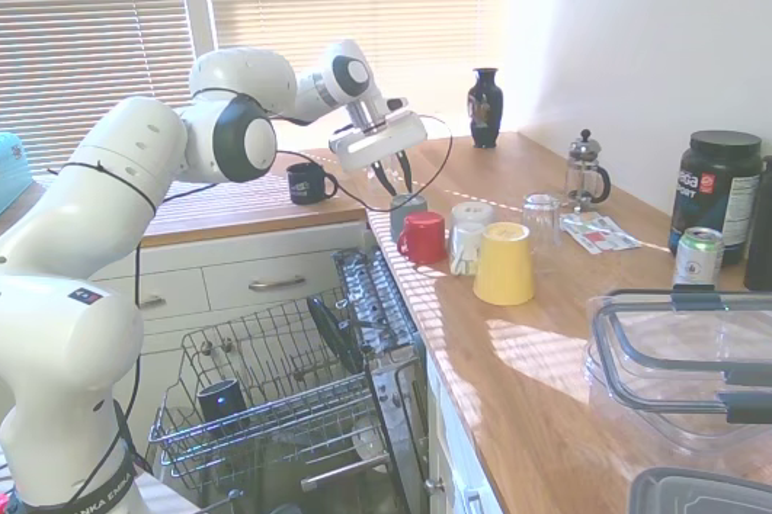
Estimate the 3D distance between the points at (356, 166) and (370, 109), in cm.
12.4
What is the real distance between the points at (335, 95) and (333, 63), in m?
0.059
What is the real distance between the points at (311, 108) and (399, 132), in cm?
19.4
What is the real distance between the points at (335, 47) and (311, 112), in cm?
14.3
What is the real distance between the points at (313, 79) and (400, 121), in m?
0.209
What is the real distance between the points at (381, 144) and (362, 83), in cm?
14.9
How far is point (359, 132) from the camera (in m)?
1.196
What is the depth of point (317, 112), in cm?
112.2
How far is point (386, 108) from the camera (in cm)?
116.9
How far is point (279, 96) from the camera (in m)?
0.880
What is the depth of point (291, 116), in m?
1.115
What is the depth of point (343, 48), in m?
1.136
